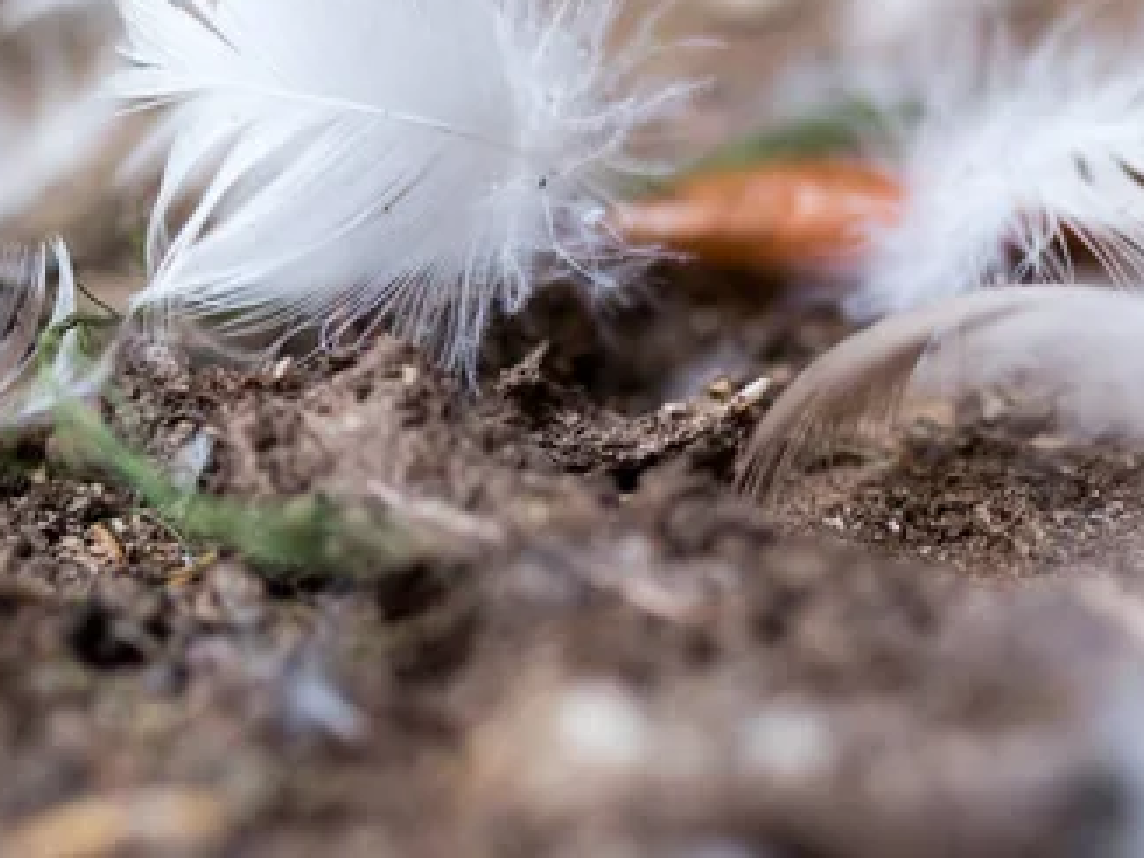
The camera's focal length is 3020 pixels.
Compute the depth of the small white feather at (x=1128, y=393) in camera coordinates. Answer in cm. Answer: Approx. 20.8cm
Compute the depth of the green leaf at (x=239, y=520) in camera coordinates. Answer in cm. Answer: Approx. 19.9cm
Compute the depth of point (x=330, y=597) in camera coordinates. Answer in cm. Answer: Approx. 19.5cm
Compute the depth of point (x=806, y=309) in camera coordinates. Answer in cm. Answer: Approx. 24.3cm
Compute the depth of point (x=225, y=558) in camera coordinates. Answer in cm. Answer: Approx. 20.1cm
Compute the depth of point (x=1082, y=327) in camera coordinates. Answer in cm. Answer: Approx. 20.6cm
